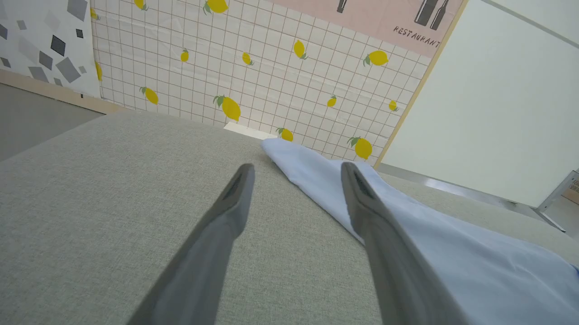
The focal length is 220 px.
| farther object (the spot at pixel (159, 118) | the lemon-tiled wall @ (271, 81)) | the lemon-tiled wall @ (271, 81) |
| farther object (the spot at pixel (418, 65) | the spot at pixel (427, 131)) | the spot at pixel (427, 131) |
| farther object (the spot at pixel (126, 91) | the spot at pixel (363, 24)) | the spot at pixel (126, 91) |
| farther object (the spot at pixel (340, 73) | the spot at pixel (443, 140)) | the spot at pixel (443, 140) |
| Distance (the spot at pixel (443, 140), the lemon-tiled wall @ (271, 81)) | 90.8 centimeters |
